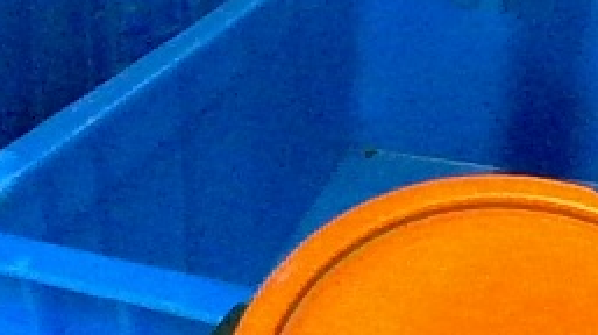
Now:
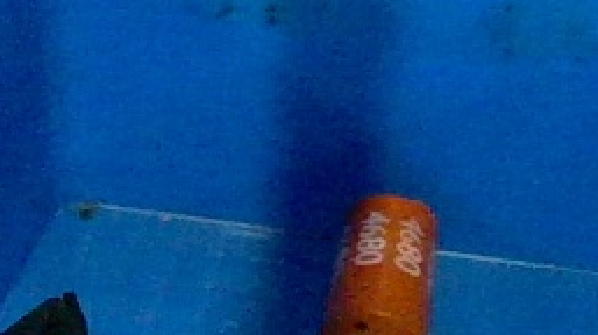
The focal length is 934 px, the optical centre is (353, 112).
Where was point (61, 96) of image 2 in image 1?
[359, 65]
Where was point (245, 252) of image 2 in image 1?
hidden
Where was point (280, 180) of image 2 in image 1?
[506, 130]
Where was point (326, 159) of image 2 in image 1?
[541, 114]
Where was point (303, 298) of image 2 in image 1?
hidden
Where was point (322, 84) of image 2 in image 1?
[538, 57]
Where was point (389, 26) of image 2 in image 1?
[587, 12]
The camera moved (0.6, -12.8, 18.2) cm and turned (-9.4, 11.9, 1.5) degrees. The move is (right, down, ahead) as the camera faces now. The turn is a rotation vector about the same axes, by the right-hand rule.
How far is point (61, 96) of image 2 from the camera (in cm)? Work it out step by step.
Same point in image 1: (359, 65)
Lens distortion: small
Without the rotation = (359, 65) rotated by (9.4, -11.9, -1.5) degrees = (157, -92)
Parallax in y = -92 − 96 = -188 px
Pixels from centre = -92 − 112 = -204 px
Depth = (focal length × move down − pixels from centre × move ahead) ÷ parallax = (934 × (-12.8) − (-204) × 18.2) ÷ (-188) = (-11955.2 − (-3712.8)) ÷ (-188) = -8242.4 ÷ (-188) = 43.8 cm
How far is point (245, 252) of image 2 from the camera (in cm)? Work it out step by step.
Same point in image 1: hidden, so can't triangulate
Depth by eye ≈ 45.6 cm
